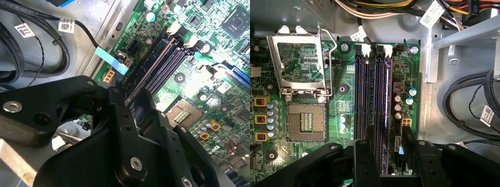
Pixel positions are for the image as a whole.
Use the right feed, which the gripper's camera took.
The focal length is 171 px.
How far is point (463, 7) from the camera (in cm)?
15.4
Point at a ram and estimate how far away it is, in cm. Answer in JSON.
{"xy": [387, 92], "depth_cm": 17.3}
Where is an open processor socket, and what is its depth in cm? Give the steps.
Pixel: (307, 120)
Edge pixels: (286, 122), (325, 122)
Apparent size = 325 - 286 = 39 px
Actual size ≈ 4.1 cm
Depth = focal length × actual size / apparent size = 171 × 4.1 / 39 = 18.0 cm
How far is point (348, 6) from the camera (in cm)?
16.3
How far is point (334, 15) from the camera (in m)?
0.179
